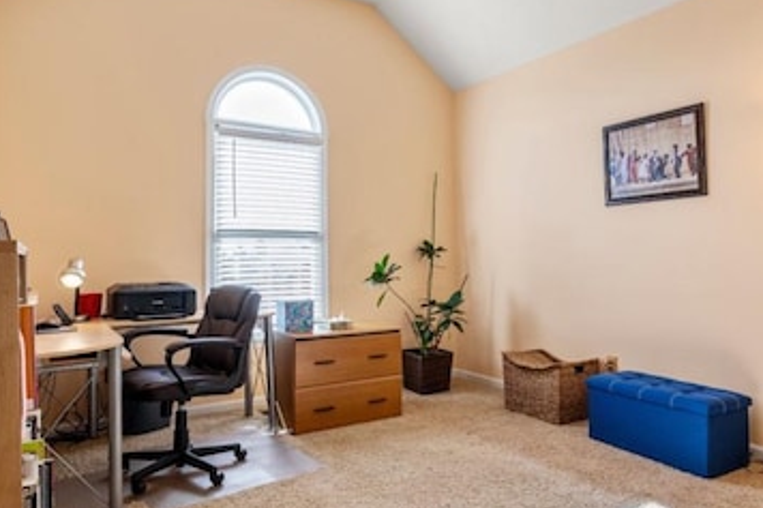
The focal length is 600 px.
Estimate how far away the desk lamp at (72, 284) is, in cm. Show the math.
Opposite edges: (82, 258), (71, 316)
Real span ≈ 33.7 cm
Span in the image = √((82 − 71)² + (316 − 258)²) = 59 px
Depth = focal length × real span ÷ span in the image = 600 × 33.7 ÷ 59 = 342.7 cm
